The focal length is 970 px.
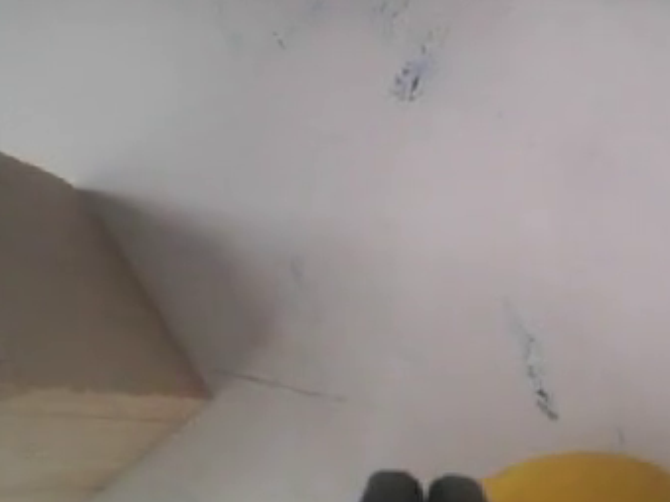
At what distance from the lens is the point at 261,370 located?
197 mm

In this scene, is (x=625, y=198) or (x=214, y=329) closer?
(x=625, y=198)

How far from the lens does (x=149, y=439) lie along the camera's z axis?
197mm

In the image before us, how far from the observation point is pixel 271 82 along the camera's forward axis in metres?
0.209

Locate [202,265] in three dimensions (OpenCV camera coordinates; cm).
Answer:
(-2.7, 0.3, 20.6)

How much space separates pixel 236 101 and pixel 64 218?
0.043 meters

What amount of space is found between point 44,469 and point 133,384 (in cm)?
2.1

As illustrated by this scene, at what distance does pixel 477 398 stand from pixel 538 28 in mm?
73

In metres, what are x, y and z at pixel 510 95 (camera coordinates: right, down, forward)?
(0.034, -0.030, 0.190)

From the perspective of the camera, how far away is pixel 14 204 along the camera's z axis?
0.185m

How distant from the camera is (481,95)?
192 millimetres

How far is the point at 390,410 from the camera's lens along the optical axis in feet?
0.611

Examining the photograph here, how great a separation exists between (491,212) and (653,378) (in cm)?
4.4

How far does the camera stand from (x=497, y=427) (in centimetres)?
17.8

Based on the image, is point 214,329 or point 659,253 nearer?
point 659,253

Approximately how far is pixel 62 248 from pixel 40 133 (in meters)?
0.047

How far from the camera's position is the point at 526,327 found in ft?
0.591

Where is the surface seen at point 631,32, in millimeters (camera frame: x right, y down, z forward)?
(57, -42, 184)

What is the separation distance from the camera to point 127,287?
202 millimetres

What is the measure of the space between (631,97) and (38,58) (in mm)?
132

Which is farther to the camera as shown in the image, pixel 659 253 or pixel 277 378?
pixel 277 378
